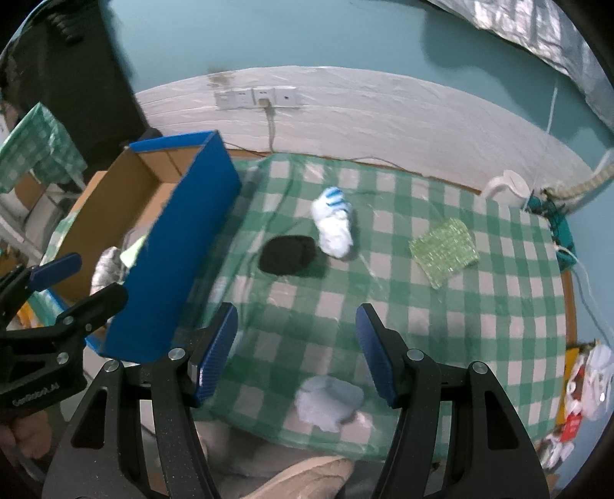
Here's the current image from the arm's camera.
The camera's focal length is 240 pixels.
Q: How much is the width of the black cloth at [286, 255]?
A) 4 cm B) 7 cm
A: A
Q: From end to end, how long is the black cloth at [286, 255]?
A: 6 cm.
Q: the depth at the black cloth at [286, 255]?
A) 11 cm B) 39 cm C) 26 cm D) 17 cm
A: C
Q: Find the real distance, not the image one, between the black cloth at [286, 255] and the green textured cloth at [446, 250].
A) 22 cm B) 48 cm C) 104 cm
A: A
